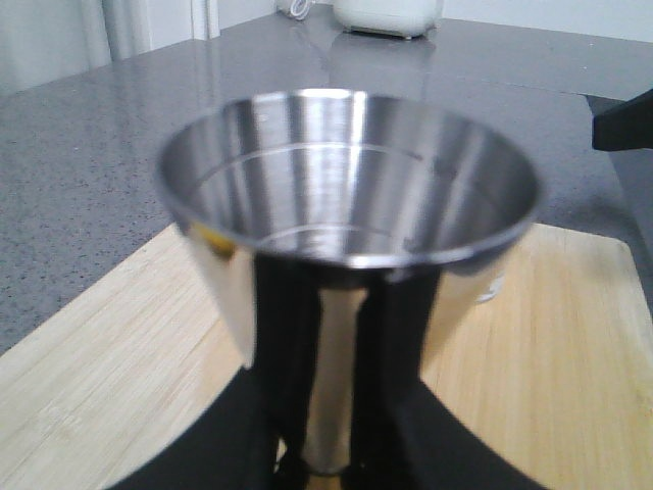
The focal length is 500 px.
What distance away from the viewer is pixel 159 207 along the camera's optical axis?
0.370 m

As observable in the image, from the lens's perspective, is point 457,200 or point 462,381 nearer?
point 457,200

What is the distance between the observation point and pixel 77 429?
191 mm

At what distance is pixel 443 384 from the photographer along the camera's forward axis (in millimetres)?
219

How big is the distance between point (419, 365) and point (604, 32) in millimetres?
1315

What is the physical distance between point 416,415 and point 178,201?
0.150ft

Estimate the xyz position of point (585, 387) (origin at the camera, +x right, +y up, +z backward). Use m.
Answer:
(0.113, -0.071, -0.222)

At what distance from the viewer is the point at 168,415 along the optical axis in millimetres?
198

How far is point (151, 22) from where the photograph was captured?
756mm

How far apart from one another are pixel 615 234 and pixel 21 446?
38.9 cm

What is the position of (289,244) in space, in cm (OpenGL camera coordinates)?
(-0.9, -0.5, -11.5)

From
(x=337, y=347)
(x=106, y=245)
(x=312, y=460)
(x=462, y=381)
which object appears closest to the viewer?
(x=337, y=347)

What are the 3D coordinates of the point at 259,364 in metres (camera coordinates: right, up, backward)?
(-0.009, -0.019, -0.070)

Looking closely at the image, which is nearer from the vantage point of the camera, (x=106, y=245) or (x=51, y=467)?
(x=51, y=467)

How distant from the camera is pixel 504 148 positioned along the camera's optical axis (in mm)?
90

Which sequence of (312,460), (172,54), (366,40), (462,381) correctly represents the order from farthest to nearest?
(366,40) > (172,54) > (462,381) > (312,460)

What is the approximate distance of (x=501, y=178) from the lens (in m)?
0.090

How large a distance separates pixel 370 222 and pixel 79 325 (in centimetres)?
18.0

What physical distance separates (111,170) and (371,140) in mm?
358

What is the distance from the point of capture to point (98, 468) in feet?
0.586

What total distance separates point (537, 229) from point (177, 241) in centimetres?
23.4

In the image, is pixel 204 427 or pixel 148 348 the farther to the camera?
pixel 148 348

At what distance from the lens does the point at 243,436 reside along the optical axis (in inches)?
2.63
